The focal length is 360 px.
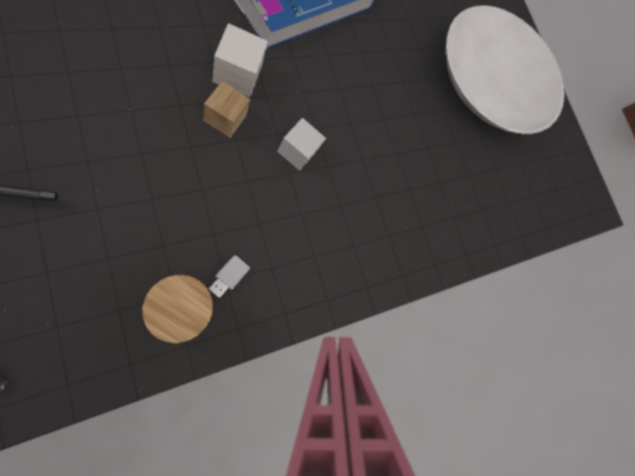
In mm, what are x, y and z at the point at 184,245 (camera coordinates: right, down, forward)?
(-120, 7, 316)

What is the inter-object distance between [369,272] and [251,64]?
0.23 metres

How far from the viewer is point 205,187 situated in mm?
332

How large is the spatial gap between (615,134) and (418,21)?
1671 mm

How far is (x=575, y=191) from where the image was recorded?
19.43 inches

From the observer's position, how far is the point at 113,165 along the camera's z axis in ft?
1.02

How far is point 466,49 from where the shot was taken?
1.561 ft

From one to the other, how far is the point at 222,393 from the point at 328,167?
73.8 cm

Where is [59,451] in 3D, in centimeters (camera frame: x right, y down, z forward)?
(-56.0, 46.3, 76.8)

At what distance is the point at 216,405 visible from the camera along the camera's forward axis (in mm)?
886

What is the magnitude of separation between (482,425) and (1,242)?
125.6 centimetres

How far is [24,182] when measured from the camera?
0.933 feet

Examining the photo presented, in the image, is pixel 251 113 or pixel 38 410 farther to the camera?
pixel 251 113

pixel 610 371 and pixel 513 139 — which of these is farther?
pixel 610 371

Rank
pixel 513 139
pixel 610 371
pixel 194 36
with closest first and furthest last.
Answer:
pixel 194 36 → pixel 513 139 → pixel 610 371

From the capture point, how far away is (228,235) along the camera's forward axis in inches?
13.00

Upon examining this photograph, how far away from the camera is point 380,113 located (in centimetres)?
41.7
